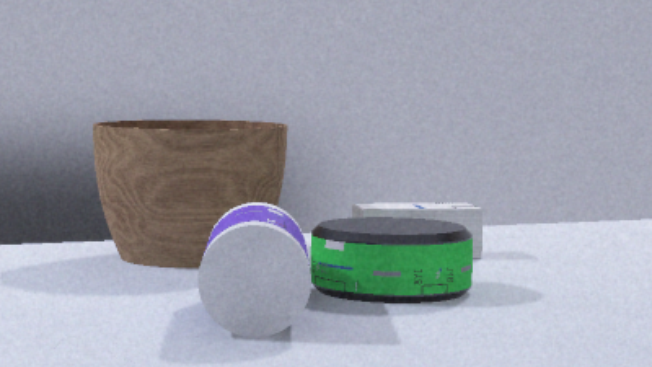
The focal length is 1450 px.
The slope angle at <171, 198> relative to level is 79°.
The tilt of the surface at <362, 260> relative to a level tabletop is 90°.
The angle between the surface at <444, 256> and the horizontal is 90°.
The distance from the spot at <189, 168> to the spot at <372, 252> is 6 in.
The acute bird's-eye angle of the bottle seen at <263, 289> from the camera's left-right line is 88°.
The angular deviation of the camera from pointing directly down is 85°.
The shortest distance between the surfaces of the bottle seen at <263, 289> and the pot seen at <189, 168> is 2 in.
